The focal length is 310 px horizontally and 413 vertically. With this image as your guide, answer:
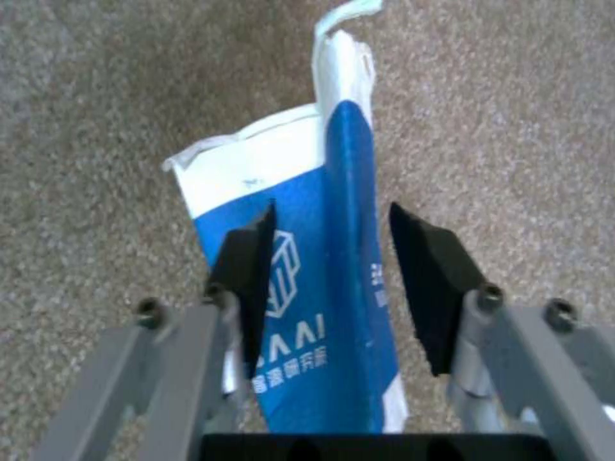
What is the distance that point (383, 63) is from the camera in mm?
210

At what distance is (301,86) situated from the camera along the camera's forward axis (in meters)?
0.203
